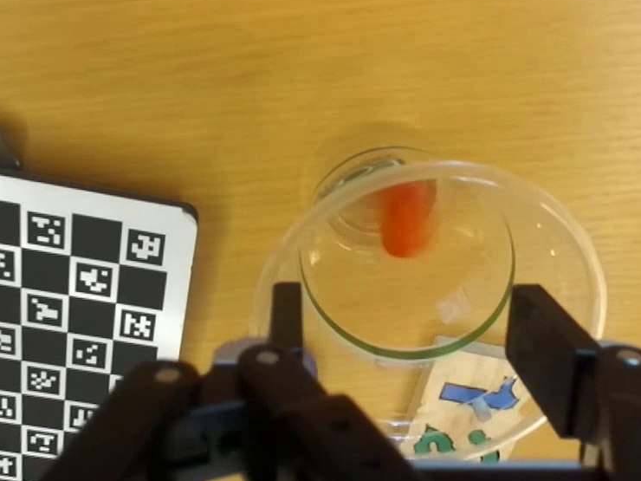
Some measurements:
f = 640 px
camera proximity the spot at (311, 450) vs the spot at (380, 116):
the spot at (311, 450)
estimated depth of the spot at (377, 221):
27.1 centimetres
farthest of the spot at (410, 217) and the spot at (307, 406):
the spot at (410, 217)
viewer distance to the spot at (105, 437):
9.7 centimetres
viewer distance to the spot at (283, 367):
11.9 centimetres
